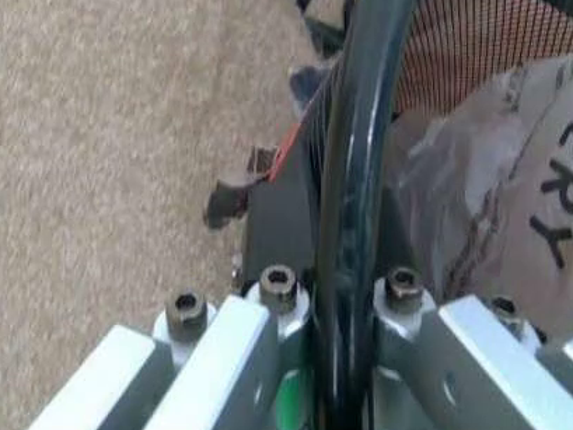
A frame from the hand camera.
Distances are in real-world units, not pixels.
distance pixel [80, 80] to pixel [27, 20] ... 53 millimetres.
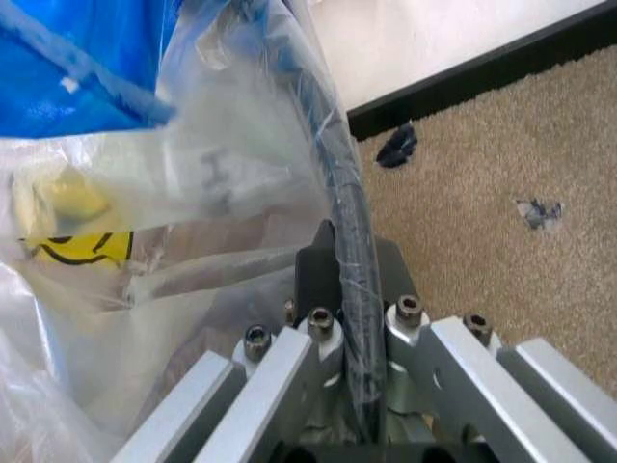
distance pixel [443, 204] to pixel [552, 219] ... 117 millimetres.
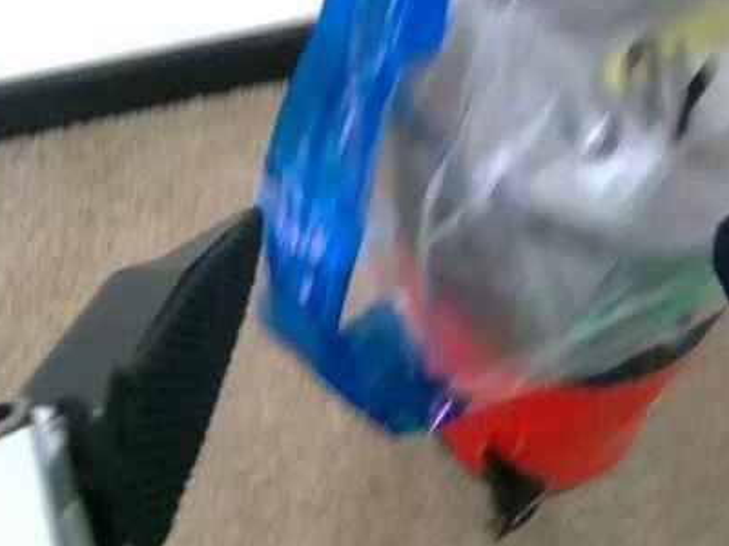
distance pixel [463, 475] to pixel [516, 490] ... 54 millimetres.
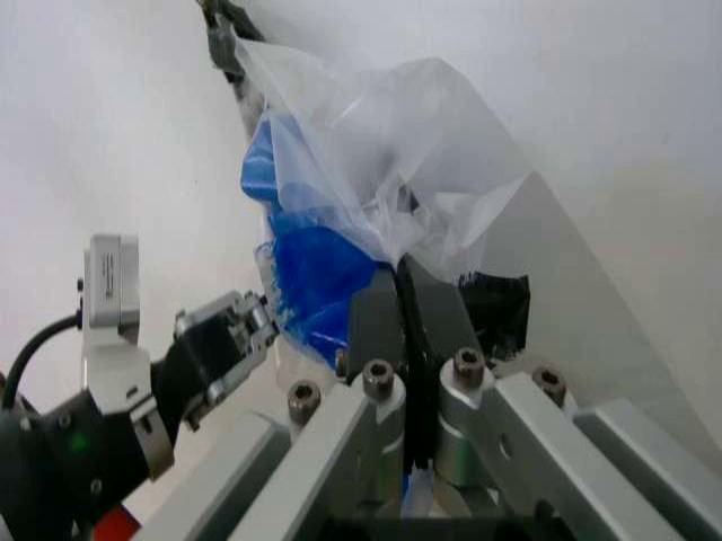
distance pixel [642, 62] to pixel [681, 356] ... 193 millimetres.
